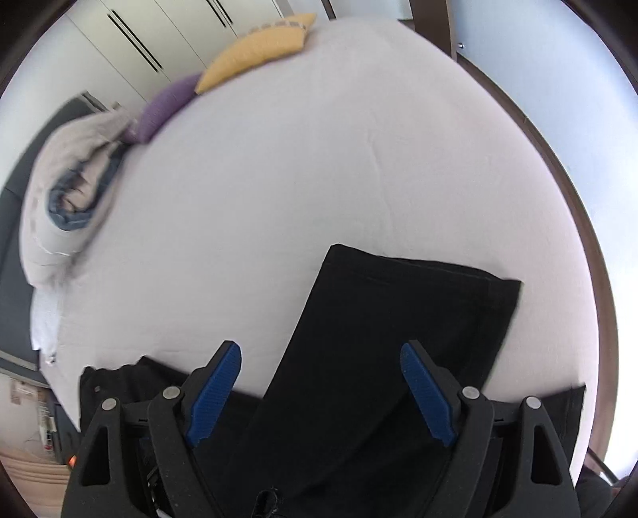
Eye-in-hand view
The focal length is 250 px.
> If I drew a straight line from the surface at (417, 238) to the surface at (432, 347), how long would it be in inches? Just the number.
4.1
> Identify the one closer to the camera: the surface at (417, 238) or the surface at (290, 442).
surface at (290, 442)
> How much farther into the scene does the surface at (473, 190) lie than the surface at (432, 347) in inches? Just the number.
1.5
> ok so the surface at (255, 91) and the surface at (397, 371), which one is further away from the camera in this shot
surface at (255, 91)
> Determine whether the surface at (240, 124) is located at a distance greater than 30 inches from the camera. Write 1 for yes and 0 for no.
0
